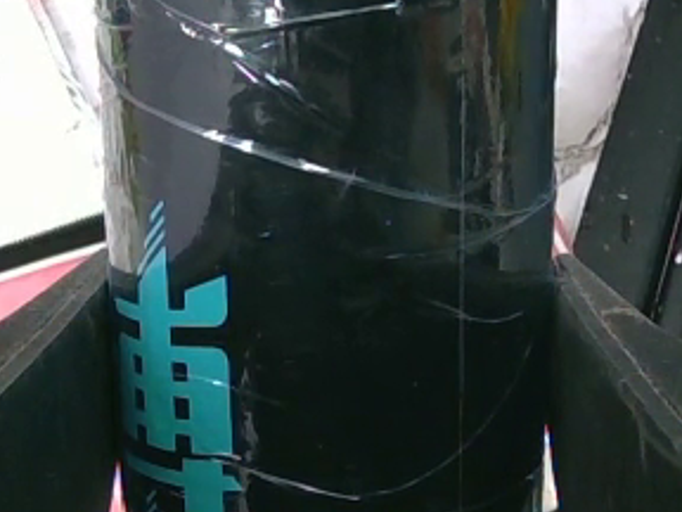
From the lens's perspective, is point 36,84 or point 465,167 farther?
point 36,84

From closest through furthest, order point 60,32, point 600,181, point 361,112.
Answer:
point 361,112, point 600,181, point 60,32

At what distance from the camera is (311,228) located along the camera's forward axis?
10.3cm

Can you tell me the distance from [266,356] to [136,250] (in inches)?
0.83

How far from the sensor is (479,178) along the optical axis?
0.351 feet

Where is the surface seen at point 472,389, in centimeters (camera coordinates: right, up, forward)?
(1.6, -1.6, 11.4)

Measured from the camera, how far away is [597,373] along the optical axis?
4.20 inches

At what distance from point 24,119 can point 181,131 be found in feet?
0.926

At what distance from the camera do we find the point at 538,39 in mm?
110

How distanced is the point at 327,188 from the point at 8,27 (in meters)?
0.318

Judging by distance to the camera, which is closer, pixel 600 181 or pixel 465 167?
pixel 465 167

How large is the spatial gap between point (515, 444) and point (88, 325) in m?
0.057

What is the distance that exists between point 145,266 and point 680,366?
0.062m

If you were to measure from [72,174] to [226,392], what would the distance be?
10.43 inches

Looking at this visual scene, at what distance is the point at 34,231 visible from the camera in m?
0.349

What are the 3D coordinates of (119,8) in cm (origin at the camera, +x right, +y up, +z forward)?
(-2.6, 2.9, 10.6)

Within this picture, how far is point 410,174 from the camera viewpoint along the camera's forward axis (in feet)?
0.339

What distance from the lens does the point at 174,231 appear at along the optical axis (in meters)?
0.108

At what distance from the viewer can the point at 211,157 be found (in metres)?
0.103

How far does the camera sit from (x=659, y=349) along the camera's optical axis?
0.102 m

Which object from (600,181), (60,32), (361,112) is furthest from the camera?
(60,32)

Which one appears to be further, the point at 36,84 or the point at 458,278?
the point at 36,84

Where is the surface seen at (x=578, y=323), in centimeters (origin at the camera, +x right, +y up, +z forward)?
(3.0, -0.8, 11.5)
